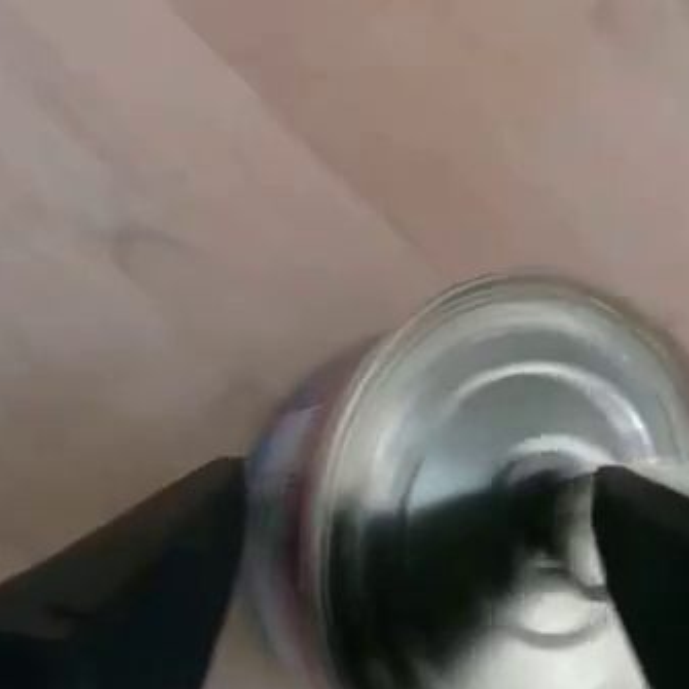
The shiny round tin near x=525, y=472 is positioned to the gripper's right.
